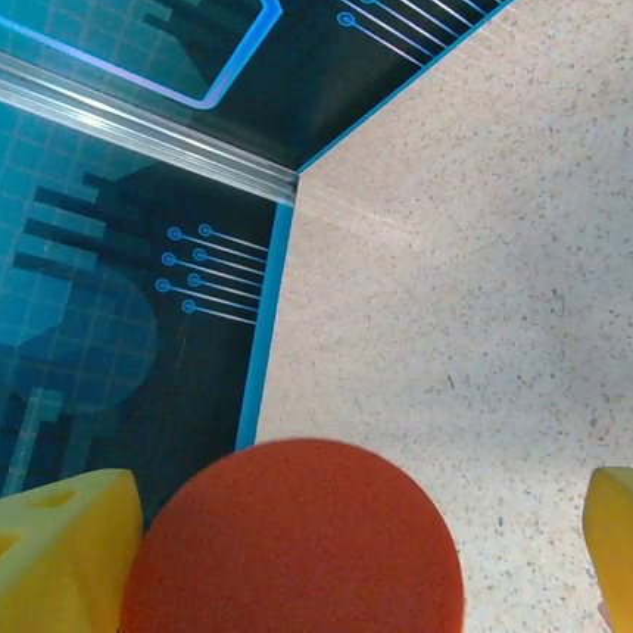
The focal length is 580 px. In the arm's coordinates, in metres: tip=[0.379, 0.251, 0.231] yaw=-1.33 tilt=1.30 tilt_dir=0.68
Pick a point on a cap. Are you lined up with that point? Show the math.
Cap: pixel (293, 517)
Going straight down, the gripper lands at: (361, 499)
Offset right in the image ≈ -0.004 m
Offset up in the image ≈ -0.003 m
Image right, in the arm's axes = (cos(yaw), sin(yaw)) = (cos(-1.33), sin(-1.33)) = (0.238, -0.971)
Image up, in the arm's axes = (-sin(yaw), cos(yaw)) = (0.971, 0.238)
Move = offset right × image right + offset up × image up = -0.004 × (0.238, -0.971) + (-0.003) × (0.971, 0.238) = (-0.004, 0.003) m
Target = tip + move = (0.379, 0.251) + (-0.004, 0.003) = (0.375, 0.254) m
Length of the move = √((-0.004)² + 0.003²) = 0.005 m
Lined up (within 0.02 m)? 0.005 < 0.02, so yes
